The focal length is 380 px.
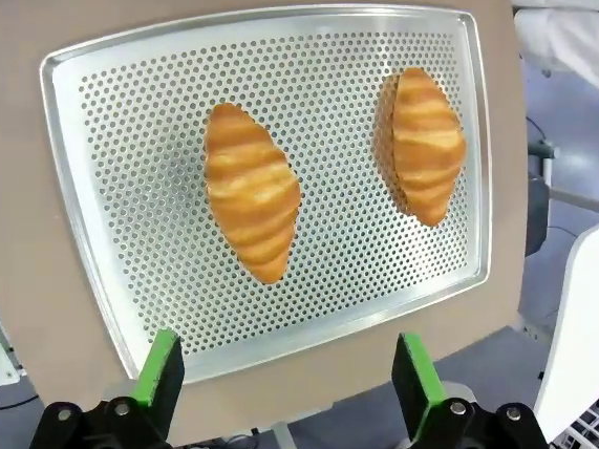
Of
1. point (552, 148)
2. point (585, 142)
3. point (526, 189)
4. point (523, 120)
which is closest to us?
point (523, 120)

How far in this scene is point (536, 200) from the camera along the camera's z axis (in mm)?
1084

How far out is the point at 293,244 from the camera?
1.113 ft

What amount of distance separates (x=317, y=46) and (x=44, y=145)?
0.786 ft

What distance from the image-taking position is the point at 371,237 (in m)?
0.360

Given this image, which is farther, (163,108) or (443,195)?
(443,195)

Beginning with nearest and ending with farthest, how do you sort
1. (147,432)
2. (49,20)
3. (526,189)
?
(147,432)
(49,20)
(526,189)

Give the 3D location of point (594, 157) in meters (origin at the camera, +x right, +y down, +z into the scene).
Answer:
(1.788, -0.412, 1.781)

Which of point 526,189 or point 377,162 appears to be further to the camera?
point 526,189

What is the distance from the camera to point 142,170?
0.926ft

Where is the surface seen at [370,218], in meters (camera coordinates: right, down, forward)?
(0.067, -0.006, 0.355)

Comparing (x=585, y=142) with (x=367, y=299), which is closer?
(x=367, y=299)

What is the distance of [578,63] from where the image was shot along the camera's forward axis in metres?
0.381

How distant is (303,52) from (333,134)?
7.6cm

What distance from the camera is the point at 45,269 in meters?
0.273

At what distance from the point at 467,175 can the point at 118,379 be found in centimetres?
41.4

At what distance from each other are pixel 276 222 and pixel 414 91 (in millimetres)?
164

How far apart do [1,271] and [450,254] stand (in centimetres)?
45.1

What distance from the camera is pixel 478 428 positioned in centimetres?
8.4

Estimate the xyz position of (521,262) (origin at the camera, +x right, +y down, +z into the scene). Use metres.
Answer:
(0.300, 0.050, 0.450)

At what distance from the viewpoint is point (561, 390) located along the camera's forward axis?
2.036 ft

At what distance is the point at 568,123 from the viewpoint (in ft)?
5.359

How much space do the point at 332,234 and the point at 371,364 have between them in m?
0.169
